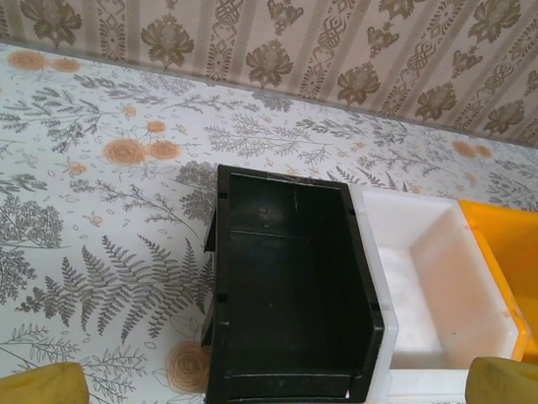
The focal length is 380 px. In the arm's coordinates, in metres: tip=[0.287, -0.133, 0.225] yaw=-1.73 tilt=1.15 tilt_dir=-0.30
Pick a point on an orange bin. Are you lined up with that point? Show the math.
Orange bin: pixel (526, 253)
Going straight down, the gripper lands: below the image
Offset right in the image ~ 0.345 m
Offset up in the image ~ 0.218 m
Image right, in the arm's axes = (cos(yaw), sin(yaw)) = (cos(-1.73), sin(-1.73)) = (-0.159, -0.987)
Image up, in the arm's axes = (-sin(yaw), cos(yaw)) = (0.987, -0.159)
Move = offset right * image right + offset up * image up = 0.345 * (-0.159, -0.987) + 0.218 * (0.987, -0.159) = (0.160, -0.375) m
New position = tip + move = (0.287, -0.133) + (0.160, -0.375) = (0.447, -0.508) m
Length of the move = sqrt(0.160**2 + (-0.375)**2) = 0.408 m
Lined up (within 0.02 m)? 0.408 >= 0.02, so no
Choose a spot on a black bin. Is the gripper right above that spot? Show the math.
Black bin: pixel (292, 330)
Going straight down, the gripper lands: below the image
Offset right in the image ~ 0.078 m
Offset up in the image ~ 0.115 m
Image right, in the arm's axes = (cos(yaw), sin(yaw)) = (cos(-1.73), sin(-1.73)) = (-0.159, -0.987)
Image up, in the arm's axes = (-sin(yaw), cos(yaw)) = (0.987, -0.159)
Move = offset right * image right + offset up * image up = 0.078 * (-0.159, -0.987) + 0.115 * (0.987, -0.159) = (0.101, -0.095) m
New position = tip + move = (0.287, -0.133) + (0.101, -0.095) = (0.388, -0.228) m
Length of the move = sqrt(0.101**2 + (-0.095)**2) = 0.139 m
Lined up (within 0.02 m)? 0.139 >= 0.02, so no
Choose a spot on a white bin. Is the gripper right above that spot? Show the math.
White bin: pixel (448, 317)
Going straight down, the gripper lands: below the image
Offset right in the image ~ 0.230 m
Offset up in the image ~ 0.137 m
Image right, in the arm's axes = (cos(yaw), sin(yaw)) = (cos(-1.73), sin(-1.73)) = (-0.159, -0.987)
Image up, in the arm's axes = (-sin(yaw), cos(yaw)) = (0.987, -0.159)
Move = offset right * image right + offset up * image up = 0.230 * (-0.159, -0.987) + 0.137 * (0.987, -0.159) = (0.099, -0.249) m
New position = tip + move = (0.287, -0.133) + (0.099, -0.249) = (0.386, -0.382) m
Length of the move = sqrt(0.099**2 + (-0.249)**2) = 0.268 m
Lined up (within 0.02 m)? 0.268 >= 0.02, so no
